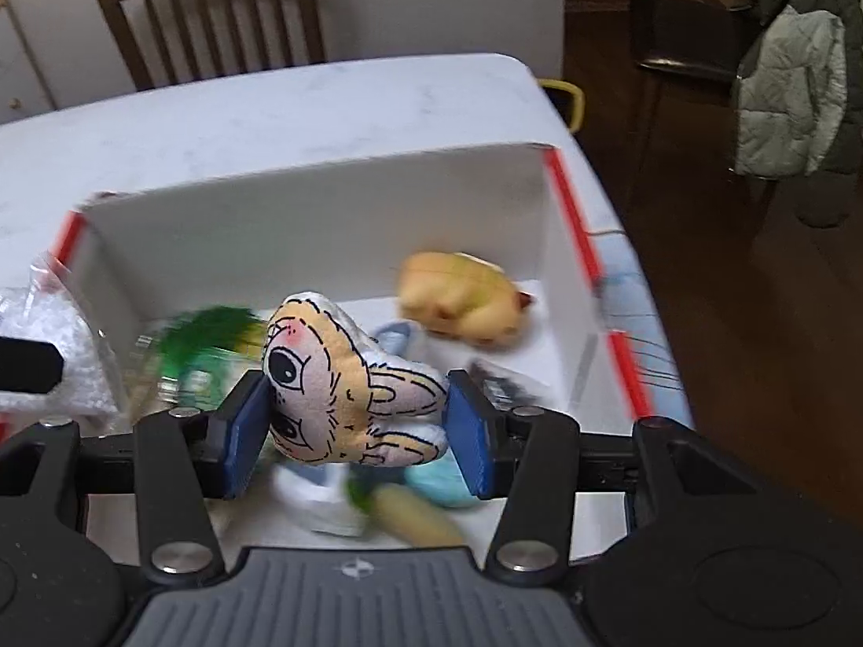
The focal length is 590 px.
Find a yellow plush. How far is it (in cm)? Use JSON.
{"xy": [460, 295], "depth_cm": 31.7}
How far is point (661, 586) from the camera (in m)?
0.047
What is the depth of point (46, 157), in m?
0.587
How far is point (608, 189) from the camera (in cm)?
149.9
